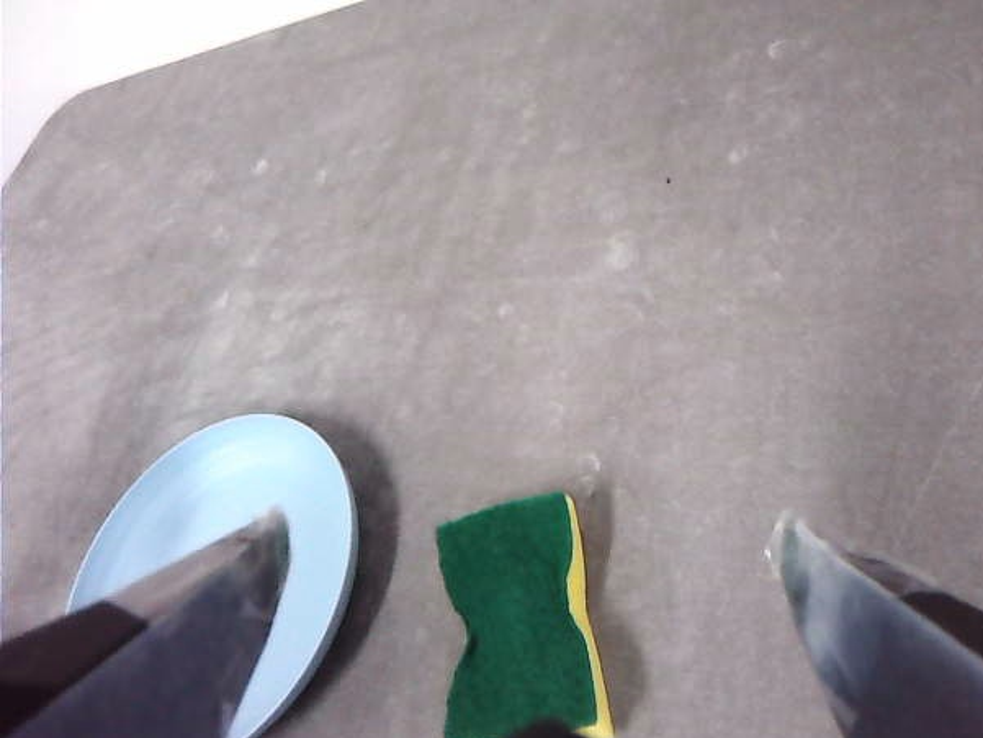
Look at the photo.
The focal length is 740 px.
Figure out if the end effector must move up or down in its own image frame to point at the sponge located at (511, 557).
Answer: Camera frame says down.
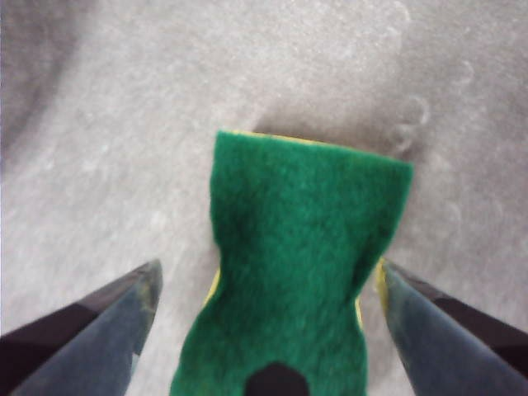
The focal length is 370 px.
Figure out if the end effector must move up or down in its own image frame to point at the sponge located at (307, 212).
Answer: Camera frame says up.
